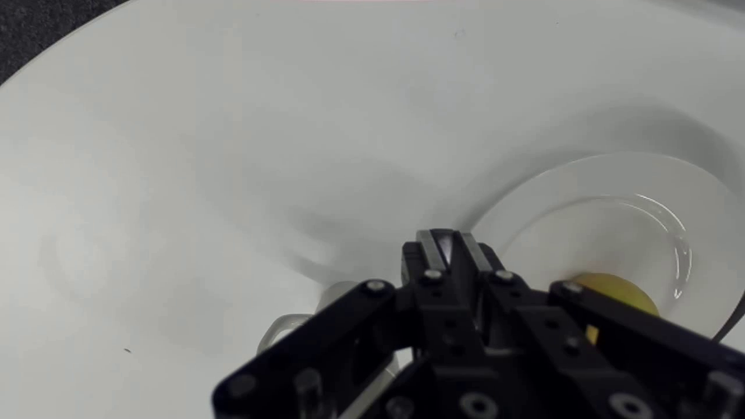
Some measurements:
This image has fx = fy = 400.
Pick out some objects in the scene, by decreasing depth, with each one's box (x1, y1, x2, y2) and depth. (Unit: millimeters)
1. white plate: [473, 153, 745, 336], 336 mm
2. yellow fruit: [572, 273, 659, 344], 313 mm

